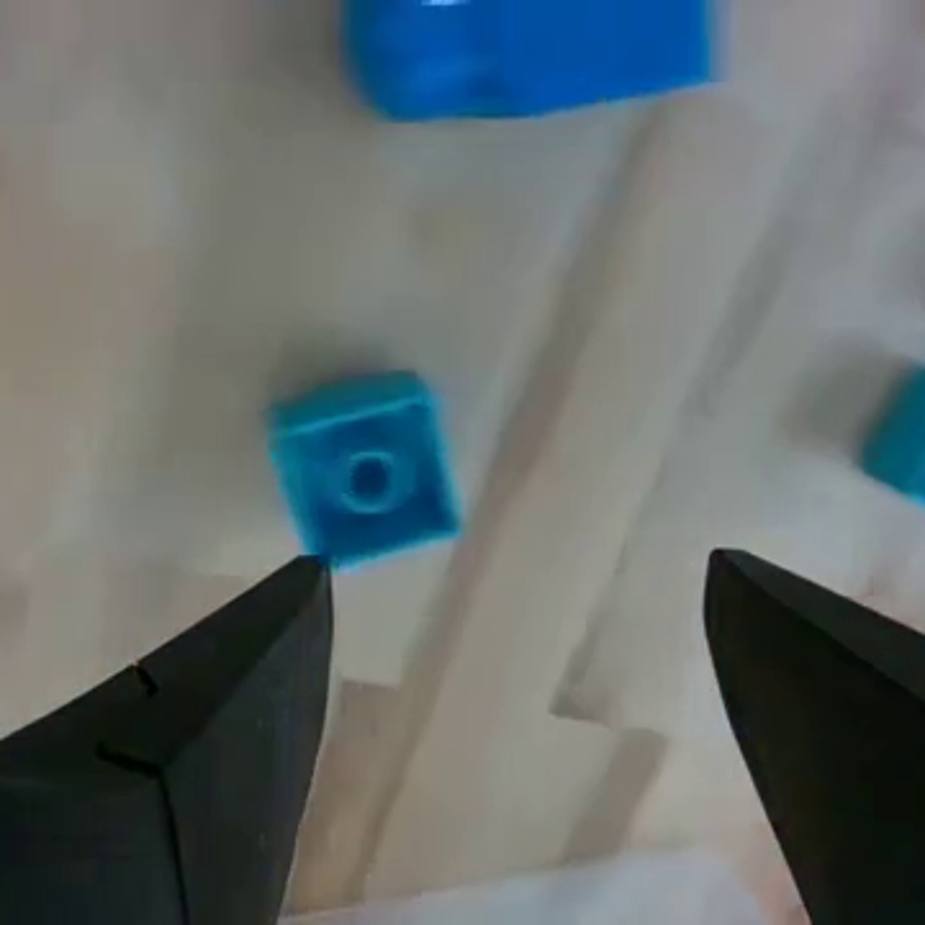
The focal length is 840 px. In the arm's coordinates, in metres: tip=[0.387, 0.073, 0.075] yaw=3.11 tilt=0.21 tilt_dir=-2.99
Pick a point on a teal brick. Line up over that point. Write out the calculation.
Teal brick: at (368, 471)
Spot straight below the gripper: (450, 452)
Offset right in the picture ~ -0.016 m
Offset up in the picture ~ -0.004 m
Picture right, in the arm's axes = (cos(yaw), sin(yaw)) = (cos(3.11), sin(3.11)) = (-1.000, 0.032)
Picture up, in the arm's axes = (-sin(yaw), cos(yaw)) = (-0.032, -1.000)
Move = offset right * picture right + offset up * picture up = -0.016 * (-1.000, 0.032) + (-0.004) * (-0.032, -1.000) = (0.016, 0.003) m
New position = tip + move = (0.387, 0.073) + (0.016, 0.003) = (0.403, 0.076) m
Length of the move = sqrt(0.016**2 + 0.003**2) = 0.016 m
Lined up to begin with (within 0.02 m)? 0.016 < 0.02, so yes
